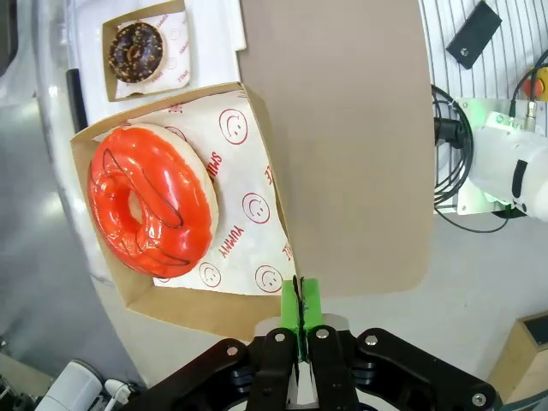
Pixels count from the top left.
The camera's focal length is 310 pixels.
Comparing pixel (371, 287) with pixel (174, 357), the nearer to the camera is pixel (371, 287).
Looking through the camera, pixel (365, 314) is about 1.5 m away.
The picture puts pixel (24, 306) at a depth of 2.1 m.
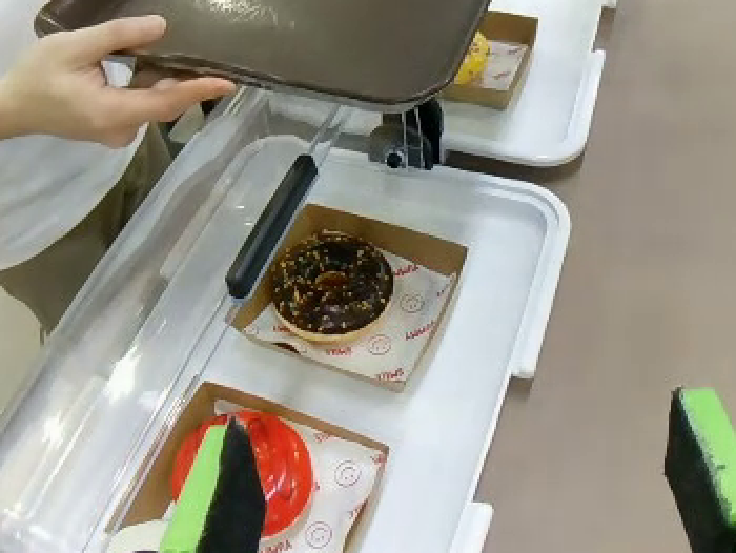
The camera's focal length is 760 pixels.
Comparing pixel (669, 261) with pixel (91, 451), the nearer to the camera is pixel (91, 451).
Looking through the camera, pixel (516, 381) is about 0.5 m away.
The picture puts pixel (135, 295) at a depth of 0.4 m.
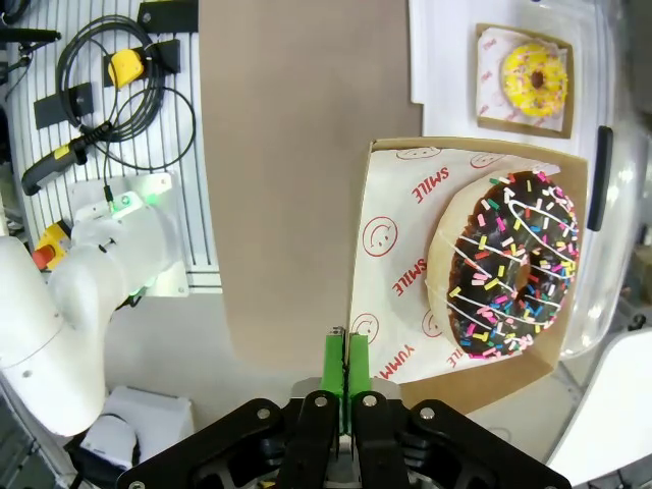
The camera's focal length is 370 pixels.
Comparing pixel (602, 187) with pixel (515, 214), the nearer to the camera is pixel (515, 214).
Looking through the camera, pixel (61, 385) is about 0.3 m away.
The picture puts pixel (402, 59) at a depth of 0.4 m.
